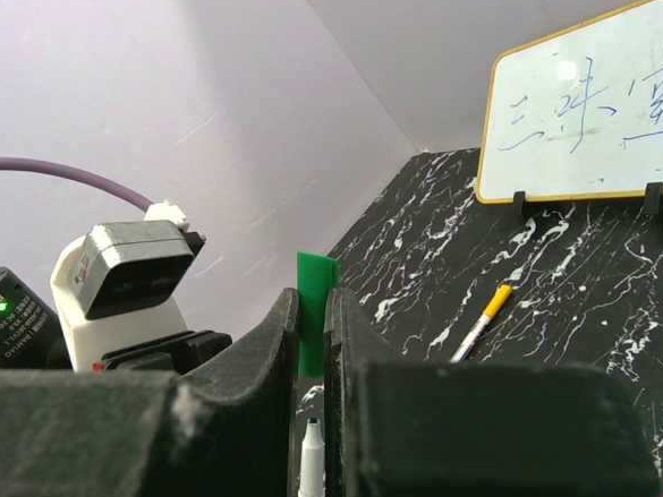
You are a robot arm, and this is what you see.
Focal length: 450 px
| sensor-to-spot at pixel x=69, y=186 distance | 27 inches. |
| the spot at pixel x=503, y=9 distance from lens | 23 inches. |
| measured distance the spot at pixel x=69, y=186 to the spot at pixel x=22, y=78 | 6 inches. |
| lens-to-spot at pixel x=236, y=145 distance | 31 inches. |
| the spot at pixel x=389, y=123 depth | 36 inches. |
| estimated depth of the spot at pixel x=22, y=78 | 25 inches. |
